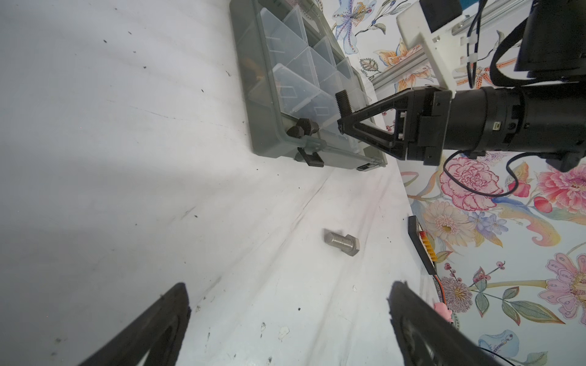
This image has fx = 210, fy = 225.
**Would a move to the left bring the gripper in line with the grey organiser box @ (296,50)? Yes or no?**
no

**wrist view, fingers at the grey organiser box @ (296,50), up or down?**
up

**How far to the left or right of where the gripper is pointing is the bolt @ (346,243)?**
right: 7.6 centimetres

